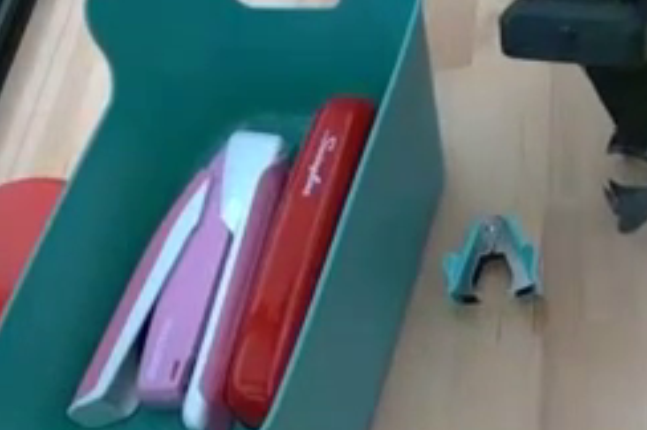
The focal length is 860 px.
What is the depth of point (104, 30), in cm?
43.6
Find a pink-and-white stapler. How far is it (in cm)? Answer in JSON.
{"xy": [192, 280], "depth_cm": 43.3}
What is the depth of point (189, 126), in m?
0.484
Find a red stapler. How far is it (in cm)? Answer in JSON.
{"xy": [295, 253], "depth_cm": 39.8}
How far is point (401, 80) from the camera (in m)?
0.351
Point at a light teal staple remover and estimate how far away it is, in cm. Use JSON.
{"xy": [494, 264], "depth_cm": 43.4}
